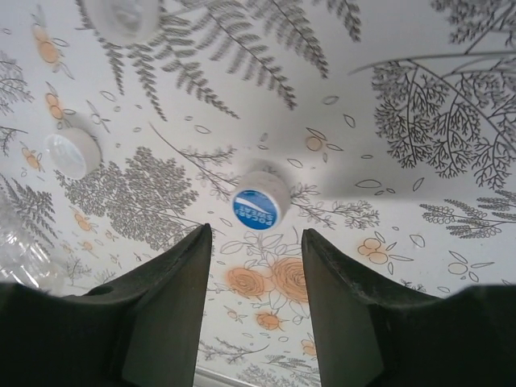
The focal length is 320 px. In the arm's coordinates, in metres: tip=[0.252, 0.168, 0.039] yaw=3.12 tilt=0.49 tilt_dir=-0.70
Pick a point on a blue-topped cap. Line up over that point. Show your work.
Blue-topped cap: at (260, 204)
Going straight down, the gripper lands at: (267, 215)
Gap right in the picture ~ -0.004 m
Gap up in the picture ~ 0.006 m
Picture right, in the arm's axes = (cos(yaw), sin(yaw)) = (cos(3.12), sin(3.12)) = (-1.000, 0.022)
Picture up, in the arm's axes = (-sin(yaw), cos(yaw)) = (-0.022, -1.000)
Move = gap right * picture right + gap up * picture up = -0.004 * (-1.000, 0.022) + 0.006 * (-0.022, -1.000) = (0.004, -0.006) m
Target = tip + move = (0.252, 0.168) + (0.004, -0.006) = (0.256, 0.162) m
Distance to move = sqrt(0.004**2 + (-0.006)**2) = 0.007 m
Lined up to begin with (within 0.02 m)? 0.007 < 0.02, so yes
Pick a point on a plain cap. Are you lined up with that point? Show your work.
Plain cap: at (71, 154)
Going straight down, the gripper lands at: (267, 215)
Gap right in the picture ~ -0.133 m
Gap up in the picture ~ 0.010 m
Picture right, in the arm's axes = (cos(yaw), sin(yaw)) = (cos(3.12), sin(3.12)) = (-1.000, 0.022)
Picture up, in the arm's axes = (-sin(yaw), cos(yaw)) = (-0.022, -1.000)
Move = gap right * picture right + gap up * picture up = -0.133 * (-1.000, 0.022) + 0.010 * (-0.022, -1.000) = (0.133, -0.013) m
Target = tip + move = (0.252, 0.168) + (0.133, -0.013) = (0.385, 0.155) m
Distance to move = sqrt(0.133**2 + (-0.013)**2) = 0.134 m
Lined up (within 0.02 m)? 0.134 >= 0.02, so no
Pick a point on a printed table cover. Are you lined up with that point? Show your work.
Printed table cover: at (419, 121)
Going straight down, the gripper lands at: (267, 215)
Gap right in the picture ~ 0.058 m
Gap up in the picture ~ 0.053 m
Picture right, in the arm's axes = (cos(yaw), sin(yaw)) = (cos(3.12), sin(3.12)) = (-1.000, 0.022)
Picture up, in the arm's axes = (-sin(yaw), cos(yaw)) = (-0.022, -1.000)
Move = gap right * picture right + gap up * picture up = 0.058 * (-1.000, 0.022) + 0.053 * (-0.022, -1.000) = (-0.059, -0.052) m
Target = tip + move = (0.252, 0.168) + (-0.059, -0.052) = (0.193, 0.116) m
Distance to move = sqrt((-0.059)**2 + (-0.052)**2) = 0.079 m
Lined up (within 0.02 m)? 0.079 >= 0.02, so no
